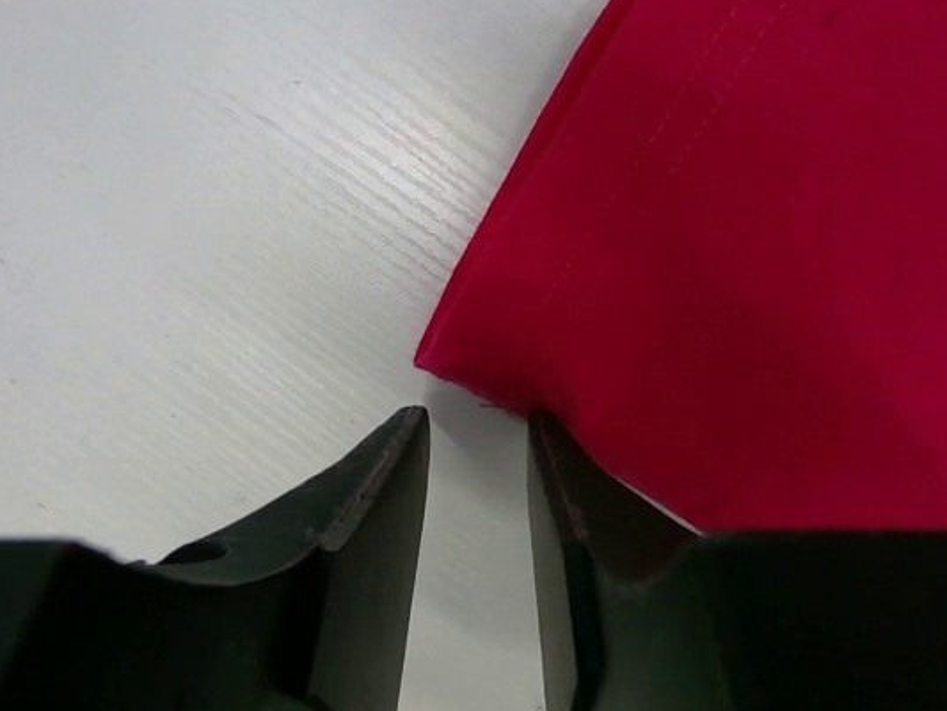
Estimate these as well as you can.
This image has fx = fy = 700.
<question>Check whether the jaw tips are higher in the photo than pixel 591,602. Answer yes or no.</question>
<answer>yes</answer>
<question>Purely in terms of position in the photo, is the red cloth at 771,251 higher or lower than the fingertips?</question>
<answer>higher</answer>
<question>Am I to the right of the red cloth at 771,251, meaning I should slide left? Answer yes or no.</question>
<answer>no</answer>
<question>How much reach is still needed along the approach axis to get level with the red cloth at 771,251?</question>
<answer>~1.5 cm</answer>
